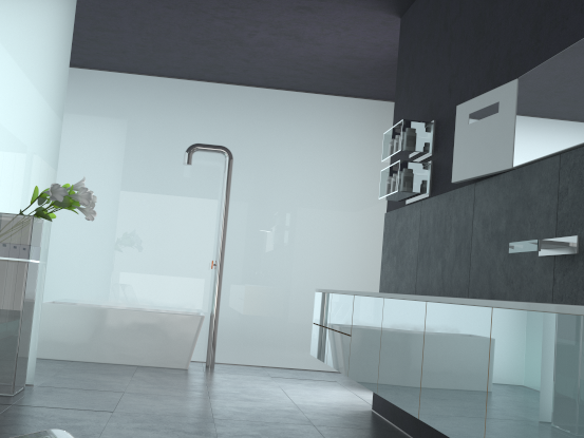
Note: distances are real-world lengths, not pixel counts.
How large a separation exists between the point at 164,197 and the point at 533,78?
26.3 ft

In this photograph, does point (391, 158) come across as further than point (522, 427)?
Yes

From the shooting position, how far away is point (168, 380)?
993 centimetres

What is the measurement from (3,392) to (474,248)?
4100 millimetres

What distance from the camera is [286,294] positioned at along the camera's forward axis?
1267cm

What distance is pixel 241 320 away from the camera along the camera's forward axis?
12.6 meters

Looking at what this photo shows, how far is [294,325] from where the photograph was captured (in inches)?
498

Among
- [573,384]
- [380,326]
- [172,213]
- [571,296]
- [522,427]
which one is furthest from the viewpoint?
[172,213]

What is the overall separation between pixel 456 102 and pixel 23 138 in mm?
4105

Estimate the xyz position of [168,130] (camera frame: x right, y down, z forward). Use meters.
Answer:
(-1.67, -1.20, 12.64)

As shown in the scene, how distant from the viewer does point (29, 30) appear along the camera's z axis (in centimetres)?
872

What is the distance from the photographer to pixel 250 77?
12308 millimetres

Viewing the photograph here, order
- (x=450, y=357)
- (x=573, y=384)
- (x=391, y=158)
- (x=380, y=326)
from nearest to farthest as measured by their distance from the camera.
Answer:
1. (x=573, y=384)
2. (x=450, y=357)
3. (x=380, y=326)
4. (x=391, y=158)

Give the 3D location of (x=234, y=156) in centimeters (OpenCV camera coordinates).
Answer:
(-78, -85, 1271)

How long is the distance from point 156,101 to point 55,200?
5.26 m

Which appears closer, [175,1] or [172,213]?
[175,1]

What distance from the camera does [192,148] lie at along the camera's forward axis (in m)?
11.9

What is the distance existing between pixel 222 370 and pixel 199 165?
112 inches

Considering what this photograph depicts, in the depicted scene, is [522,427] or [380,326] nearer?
[522,427]

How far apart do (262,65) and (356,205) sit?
2472 millimetres

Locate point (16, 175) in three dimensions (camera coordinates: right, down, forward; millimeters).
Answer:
(-2536, -400, 8618)

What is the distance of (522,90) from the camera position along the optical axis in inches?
211

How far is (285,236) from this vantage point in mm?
12724
